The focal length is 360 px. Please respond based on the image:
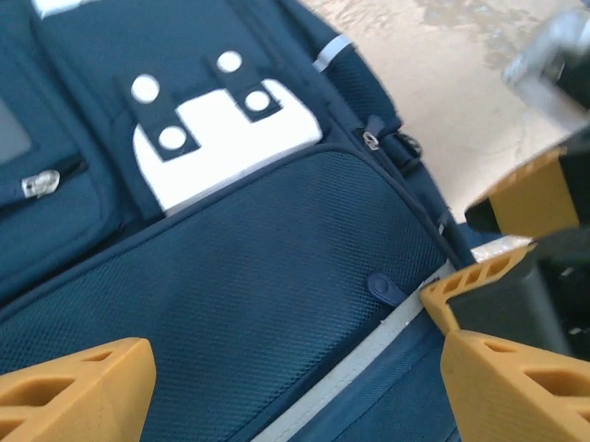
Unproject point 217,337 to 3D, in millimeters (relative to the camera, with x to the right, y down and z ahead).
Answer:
(-34, 54, 162)

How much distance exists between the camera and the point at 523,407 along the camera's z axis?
62 millimetres

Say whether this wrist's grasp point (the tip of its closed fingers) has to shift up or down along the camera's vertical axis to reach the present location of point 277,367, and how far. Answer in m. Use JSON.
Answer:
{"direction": "down", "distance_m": 0.034}

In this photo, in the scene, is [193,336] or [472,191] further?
[472,191]

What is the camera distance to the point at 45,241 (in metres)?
0.17

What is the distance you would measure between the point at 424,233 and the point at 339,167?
62mm

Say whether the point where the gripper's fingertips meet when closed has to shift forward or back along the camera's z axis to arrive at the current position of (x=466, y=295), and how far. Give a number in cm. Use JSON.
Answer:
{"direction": "forward", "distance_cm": 4.8}

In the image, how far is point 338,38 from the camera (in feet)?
0.91

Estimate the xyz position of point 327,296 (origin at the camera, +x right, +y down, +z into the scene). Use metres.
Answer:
(0.018, 0.039, 0.183)

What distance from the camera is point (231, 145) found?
0.686 feet

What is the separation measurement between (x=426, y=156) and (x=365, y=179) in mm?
151

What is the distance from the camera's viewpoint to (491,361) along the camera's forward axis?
0.238 ft

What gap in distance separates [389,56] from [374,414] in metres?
0.33

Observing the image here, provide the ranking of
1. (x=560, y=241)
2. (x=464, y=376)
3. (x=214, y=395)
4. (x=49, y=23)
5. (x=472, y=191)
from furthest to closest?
(x=472, y=191)
(x=49, y=23)
(x=214, y=395)
(x=560, y=241)
(x=464, y=376)

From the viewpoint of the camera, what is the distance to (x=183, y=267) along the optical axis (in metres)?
0.17

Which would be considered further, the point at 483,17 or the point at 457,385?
the point at 483,17

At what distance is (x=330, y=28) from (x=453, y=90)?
16.1cm

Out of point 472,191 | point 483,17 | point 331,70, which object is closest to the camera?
point 331,70

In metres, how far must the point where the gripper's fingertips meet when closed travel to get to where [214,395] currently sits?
0.08

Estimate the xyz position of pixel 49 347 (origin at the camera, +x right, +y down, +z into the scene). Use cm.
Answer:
(-10.0, 5.3, 14.6)

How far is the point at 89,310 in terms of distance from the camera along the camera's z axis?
0.508ft

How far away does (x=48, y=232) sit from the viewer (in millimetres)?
173

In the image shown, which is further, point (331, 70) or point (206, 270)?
point (331, 70)

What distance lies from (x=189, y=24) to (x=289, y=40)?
7.1 centimetres

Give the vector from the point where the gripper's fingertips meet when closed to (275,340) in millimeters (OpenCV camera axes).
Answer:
(-8, 23, 76)

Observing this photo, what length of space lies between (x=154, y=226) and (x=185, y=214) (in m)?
0.02

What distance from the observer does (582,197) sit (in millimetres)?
188
